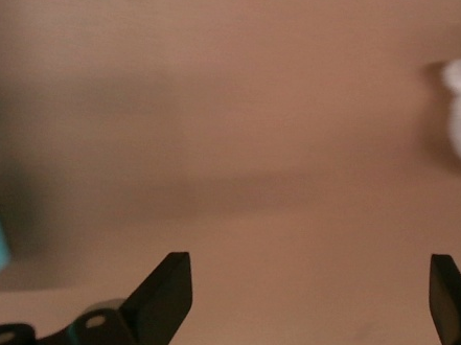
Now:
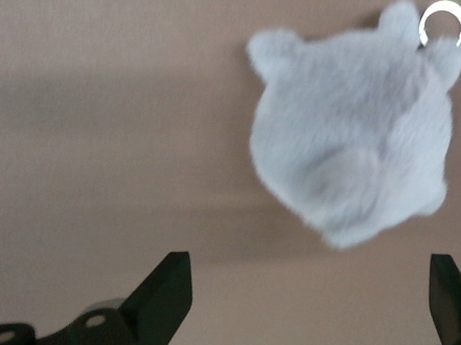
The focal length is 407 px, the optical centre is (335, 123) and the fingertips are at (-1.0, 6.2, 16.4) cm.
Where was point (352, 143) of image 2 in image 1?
out of view
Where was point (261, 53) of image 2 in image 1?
[457, 76]
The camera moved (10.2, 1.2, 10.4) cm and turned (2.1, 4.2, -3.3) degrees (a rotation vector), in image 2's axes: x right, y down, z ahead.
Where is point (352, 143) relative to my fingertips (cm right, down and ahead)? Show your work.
Match in image 1: out of view, so can't triangulate
Depth by eye ≈ 15.8 cm
Right of the camera = (x − centre x) × depth / focal length = (352 − 335) × 15.8 / 407 = 0.7 cm
Down from the camera = (y − centre y) × depth / focal length = (143 − 123) × 15.8 / 407 = 0.8 cm
Offset = (right, down, depth) − fingertips = (0.7, 0.8, 15.8) − (-1.0, 6.2, 16.4) = (1.7, -5.4, -0.6) cm
Between the fingers? no
